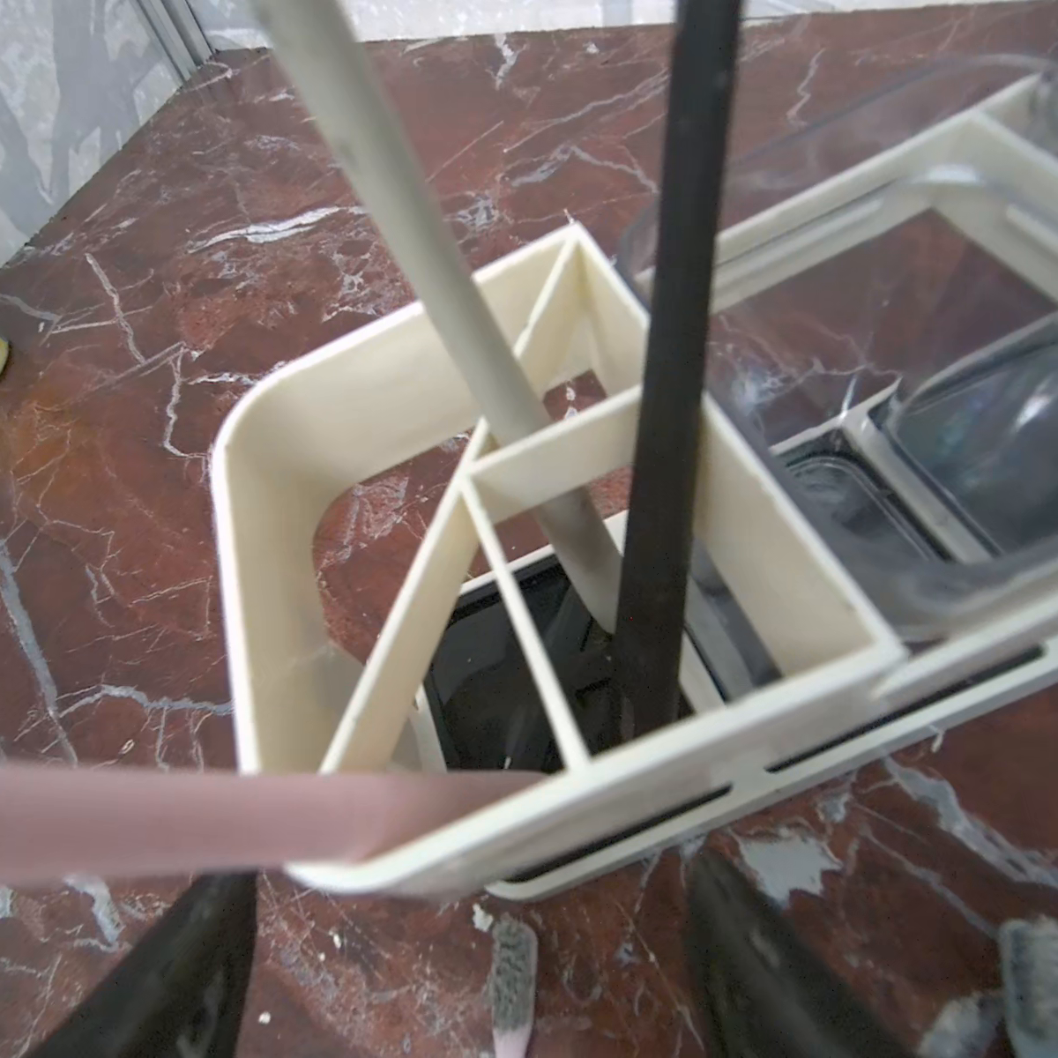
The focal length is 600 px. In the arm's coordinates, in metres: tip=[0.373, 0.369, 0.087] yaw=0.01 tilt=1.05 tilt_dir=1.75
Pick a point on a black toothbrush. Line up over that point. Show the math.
Black toothbrush: pixel (664, 494)
Spot straight below the gripper: (468, 872)
Gap right in the picture ≈ 0.037 m
Gap up in the picture ≈ 0.041 m
Picture right, in the arm's axes = (cos(yaw), sin(yaw)) = (cos(0.01), sin(0.01)) = (1.000, 0.010)
Picture up, in the arm's axes = (-sin(yaw), cos(yaw)) = (-0.010, 1.000)
Move = gap right * picture right + gap up * picture up = 0.037 * (1.000, 0.010) + 0.041 * (-0.010, 1.000) = (0.037, 0.041) m
New position = tip + move = (0.373, 0.369) + (0.037, 0.041) = (0.410, 0.410) m
Length of the move = sqrt(0.037^2 + 0.041^2) = 0.055 m
Already lined up (within 0.02 m)? 0.055 >= 0.02, so no
